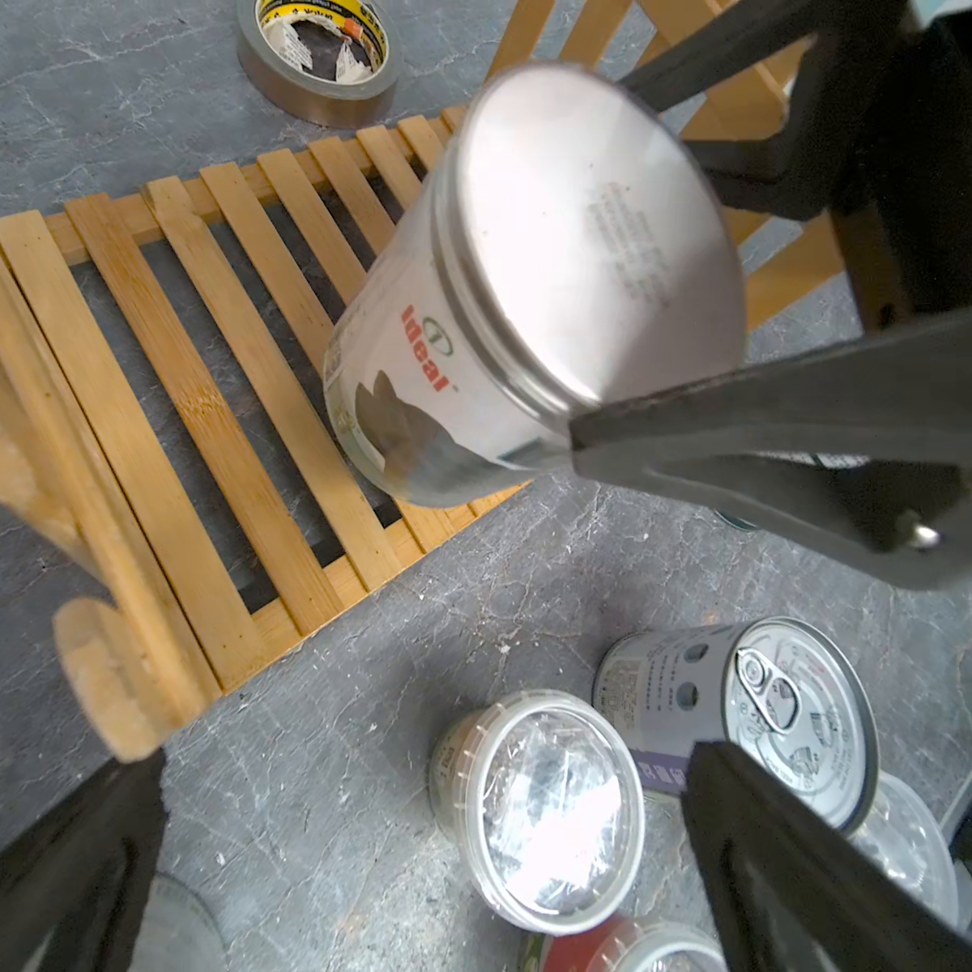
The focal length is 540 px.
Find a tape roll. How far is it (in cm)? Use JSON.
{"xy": [327, 103], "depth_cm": 31.8}
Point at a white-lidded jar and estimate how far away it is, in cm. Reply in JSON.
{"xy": [533, 778], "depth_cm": 18.9}
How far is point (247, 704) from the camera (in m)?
0.221
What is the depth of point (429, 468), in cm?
15.7
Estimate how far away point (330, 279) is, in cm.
28.0
